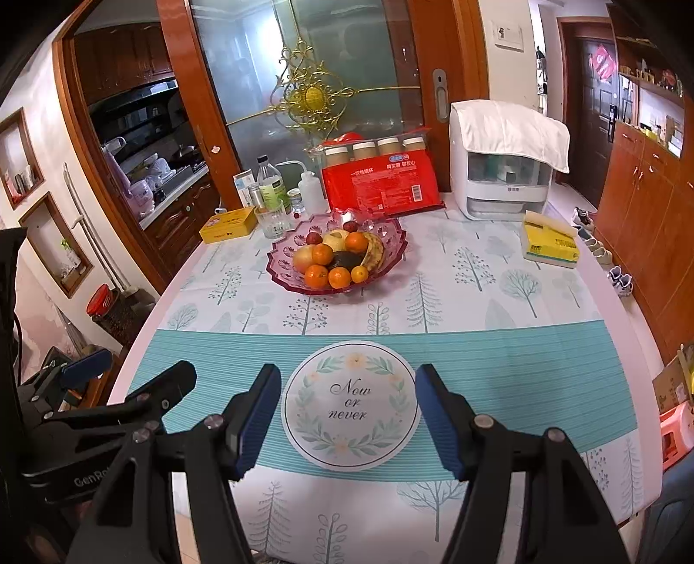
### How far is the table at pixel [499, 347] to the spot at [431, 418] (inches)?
13.5

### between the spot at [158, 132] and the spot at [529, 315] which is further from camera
spot at [158, 132]

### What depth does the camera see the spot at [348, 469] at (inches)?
11.0

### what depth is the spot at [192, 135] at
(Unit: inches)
72.4

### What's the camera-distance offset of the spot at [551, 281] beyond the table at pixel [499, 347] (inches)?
2.7

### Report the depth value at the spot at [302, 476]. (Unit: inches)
11.0

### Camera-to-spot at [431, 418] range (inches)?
3.8

